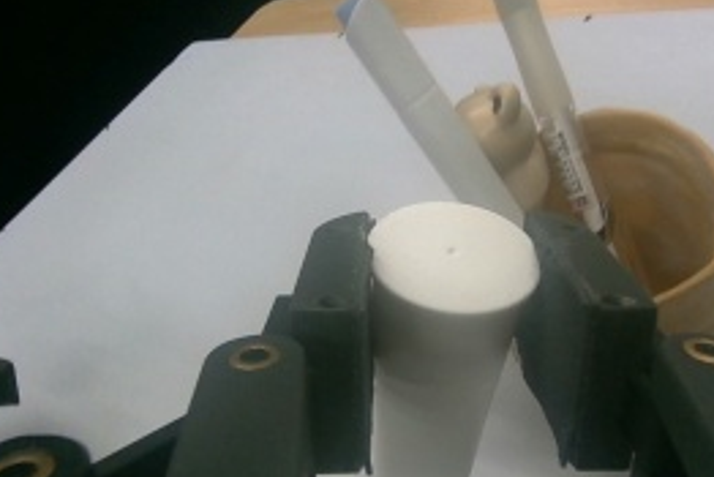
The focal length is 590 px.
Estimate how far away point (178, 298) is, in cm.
33.2
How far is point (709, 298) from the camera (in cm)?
13.7
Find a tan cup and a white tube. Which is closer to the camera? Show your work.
Tan cup: pixel (669, 213), depth ≈ 18.4 cm
White tube: pixel (429, 110), depth ≈ 14.6 cm
Depths: 14.6 < 18.4
Closer to the camera: white tube
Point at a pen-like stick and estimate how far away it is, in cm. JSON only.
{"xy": [538, 69], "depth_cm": 16.5}
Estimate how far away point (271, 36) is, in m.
0.565
